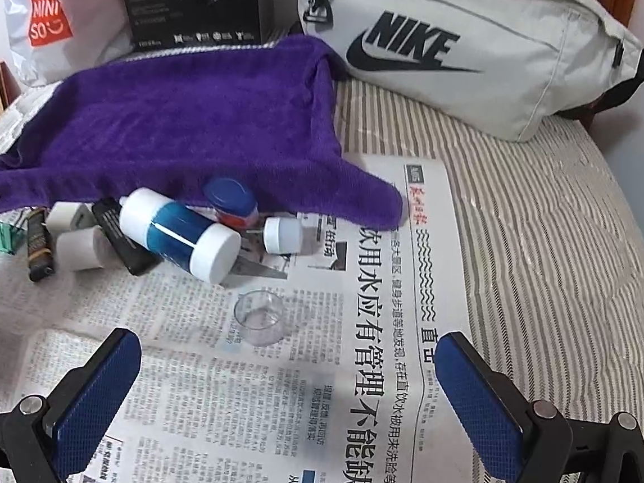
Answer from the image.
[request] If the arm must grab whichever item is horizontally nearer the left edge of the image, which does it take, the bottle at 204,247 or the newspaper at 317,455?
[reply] the bottle
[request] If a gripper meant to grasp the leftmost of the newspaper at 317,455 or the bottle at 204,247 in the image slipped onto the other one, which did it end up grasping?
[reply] the newspaper
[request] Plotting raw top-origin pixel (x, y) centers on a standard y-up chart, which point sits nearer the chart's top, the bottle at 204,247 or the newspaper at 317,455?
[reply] the newspaper
